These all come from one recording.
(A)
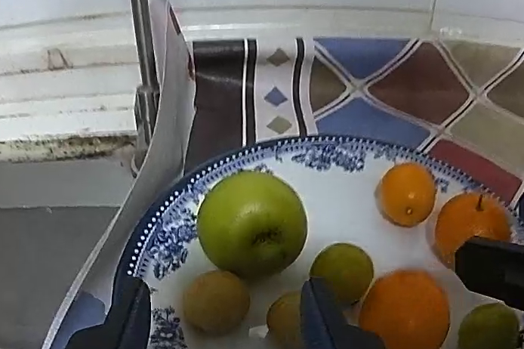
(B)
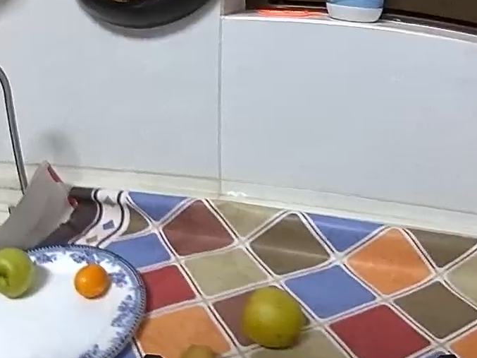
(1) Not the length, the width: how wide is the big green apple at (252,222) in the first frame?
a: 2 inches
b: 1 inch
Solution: a
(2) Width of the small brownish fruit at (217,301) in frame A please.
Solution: 1 inch
